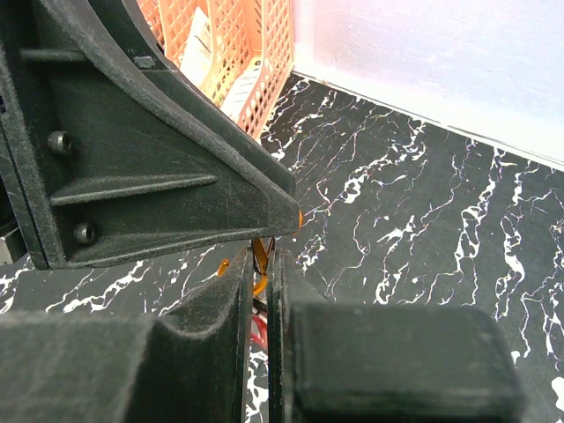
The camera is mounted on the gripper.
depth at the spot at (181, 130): 11cm
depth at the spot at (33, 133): 9cm
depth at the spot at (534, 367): 35cm
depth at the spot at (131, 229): 12cm
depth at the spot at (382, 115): 56cm
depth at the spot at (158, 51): 13cm
